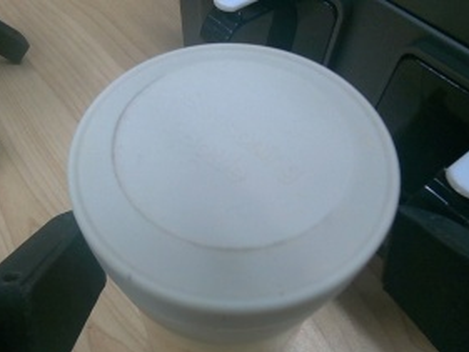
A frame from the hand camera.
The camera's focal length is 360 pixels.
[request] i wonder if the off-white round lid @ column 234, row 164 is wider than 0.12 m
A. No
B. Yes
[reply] A. No
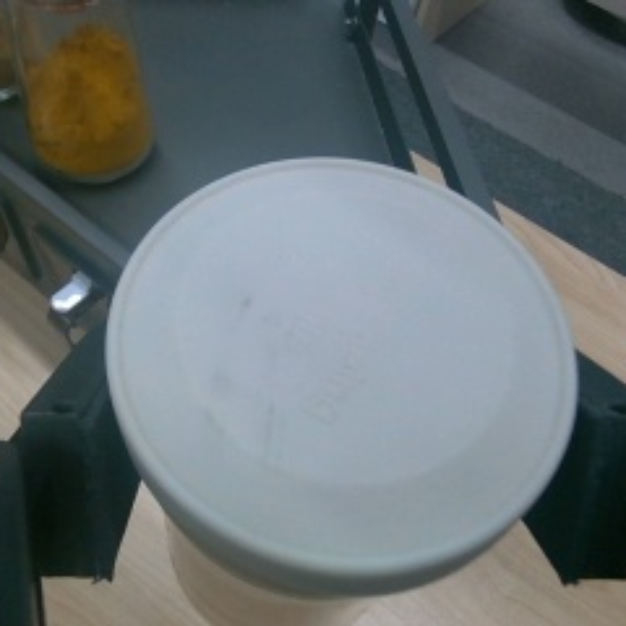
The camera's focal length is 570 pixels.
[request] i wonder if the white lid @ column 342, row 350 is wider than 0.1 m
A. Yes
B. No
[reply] B. No
